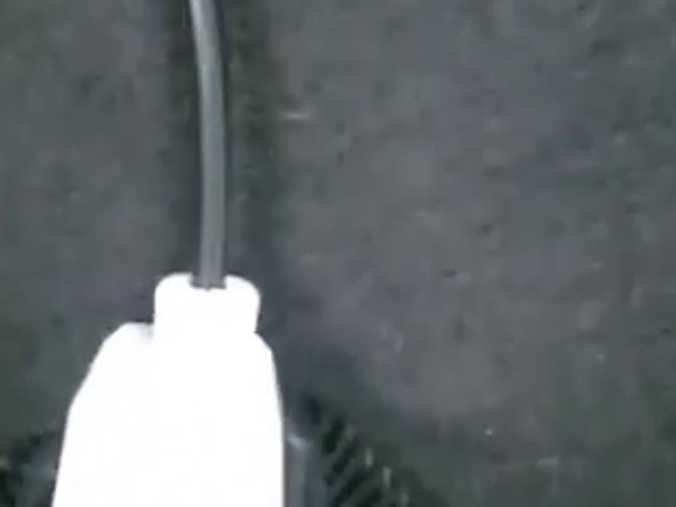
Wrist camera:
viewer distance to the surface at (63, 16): 0.100 metres
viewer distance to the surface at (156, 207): 0.110 metres
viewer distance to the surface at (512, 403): 0.123 metres
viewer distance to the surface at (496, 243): 0.113 metres
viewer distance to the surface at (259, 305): 0.114 metres
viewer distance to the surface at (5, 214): 0.109 metres
